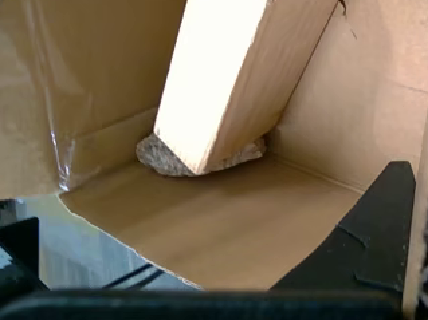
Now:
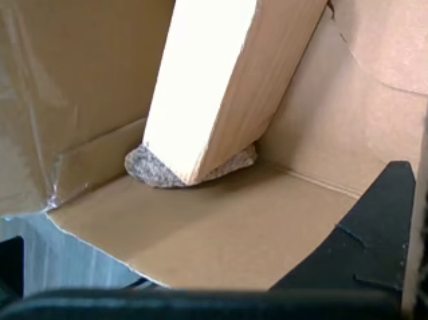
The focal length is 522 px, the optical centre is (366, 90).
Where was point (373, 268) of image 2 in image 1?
on the gripper
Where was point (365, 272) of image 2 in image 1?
on the gripper
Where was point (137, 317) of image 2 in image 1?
on the gripper
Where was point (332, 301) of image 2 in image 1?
on the gripper
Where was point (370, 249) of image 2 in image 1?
on the gripper
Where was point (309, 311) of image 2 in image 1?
on the gripper
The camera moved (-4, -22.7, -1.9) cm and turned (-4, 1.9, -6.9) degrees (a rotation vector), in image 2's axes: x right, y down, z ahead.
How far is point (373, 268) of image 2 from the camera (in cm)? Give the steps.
In image 1: it moves with the camera, so can't triangulate
Depth ≈ 6.2 cm
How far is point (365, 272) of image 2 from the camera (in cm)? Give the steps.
In image 1: it moves with the camera, so can't triangulate
Depth ≈ 6.1 cm
